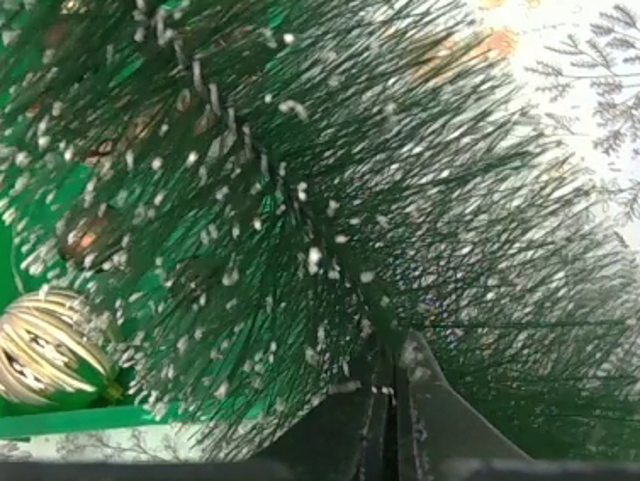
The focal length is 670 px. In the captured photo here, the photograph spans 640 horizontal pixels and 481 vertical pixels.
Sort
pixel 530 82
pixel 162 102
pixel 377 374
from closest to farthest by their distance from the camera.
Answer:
pixel 377 374 < pixel 162 102 < pixel 530 82

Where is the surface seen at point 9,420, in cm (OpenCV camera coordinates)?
(-17.3, 10.1, 38.9)

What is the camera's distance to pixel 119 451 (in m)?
0.428

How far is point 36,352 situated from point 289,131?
11.96 inches

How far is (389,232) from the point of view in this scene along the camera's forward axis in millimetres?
145

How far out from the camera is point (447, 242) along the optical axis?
14.7cm

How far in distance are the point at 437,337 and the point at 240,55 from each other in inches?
2.83

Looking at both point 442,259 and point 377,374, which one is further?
point 442,259

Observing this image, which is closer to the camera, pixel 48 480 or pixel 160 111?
pixel 48 480

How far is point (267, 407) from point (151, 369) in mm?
26

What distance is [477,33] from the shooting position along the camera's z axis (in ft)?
1.436

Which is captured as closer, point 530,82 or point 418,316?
point 418,316

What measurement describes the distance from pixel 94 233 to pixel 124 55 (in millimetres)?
36

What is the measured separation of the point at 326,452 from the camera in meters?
0.081

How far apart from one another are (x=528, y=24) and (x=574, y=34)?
1.23 inches

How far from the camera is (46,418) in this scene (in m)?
0.379

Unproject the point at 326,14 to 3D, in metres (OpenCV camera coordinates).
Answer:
(0.002, -0.047, 0.140)

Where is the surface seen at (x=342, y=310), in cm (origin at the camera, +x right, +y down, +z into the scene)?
(0.5, 1.5, 14.4)

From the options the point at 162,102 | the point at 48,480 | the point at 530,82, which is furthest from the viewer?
the point at 530,82

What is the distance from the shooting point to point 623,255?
13.81 inches

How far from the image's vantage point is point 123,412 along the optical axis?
1.184 feet

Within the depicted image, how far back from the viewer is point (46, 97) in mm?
135

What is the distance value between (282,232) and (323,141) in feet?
0.068
